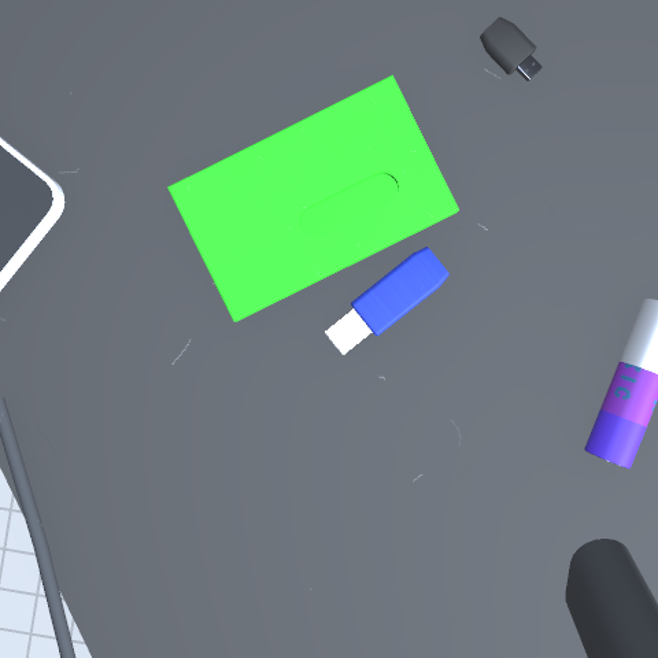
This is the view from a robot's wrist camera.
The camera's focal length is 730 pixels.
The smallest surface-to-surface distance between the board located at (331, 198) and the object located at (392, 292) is 0.3 inches.
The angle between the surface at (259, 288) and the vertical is 90°.
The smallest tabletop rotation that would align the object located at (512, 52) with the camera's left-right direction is 46°.
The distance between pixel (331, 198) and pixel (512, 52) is 3.6 inches.
